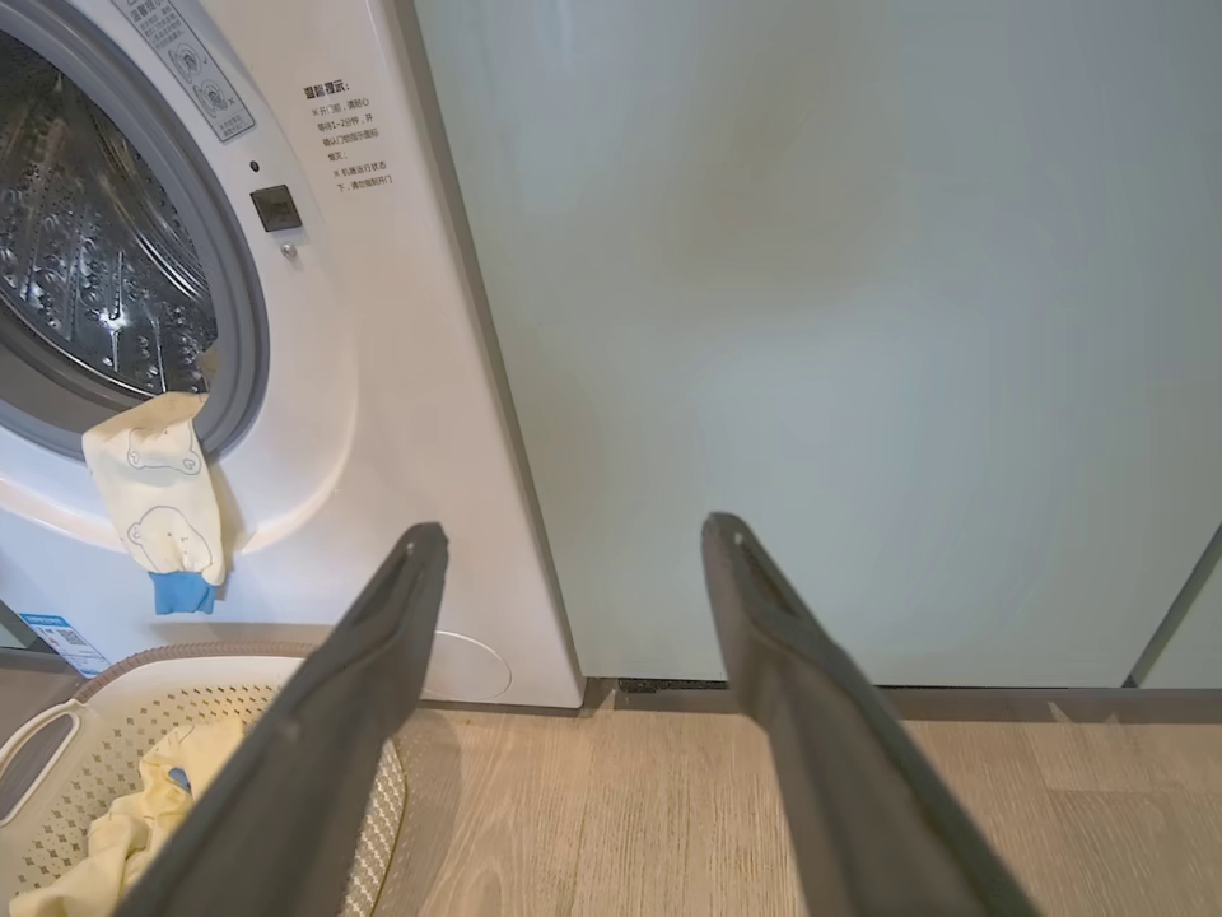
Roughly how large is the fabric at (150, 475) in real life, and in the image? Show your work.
Physical span ≈ 13.9 cm
Edge pixels: (141, 405), (164, 573)
Span in pixels = √((164 − 141)² + (573 − 405)²) = 170 px
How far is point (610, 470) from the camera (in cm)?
38.9
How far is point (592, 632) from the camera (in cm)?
48.9
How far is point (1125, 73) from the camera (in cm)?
23.1
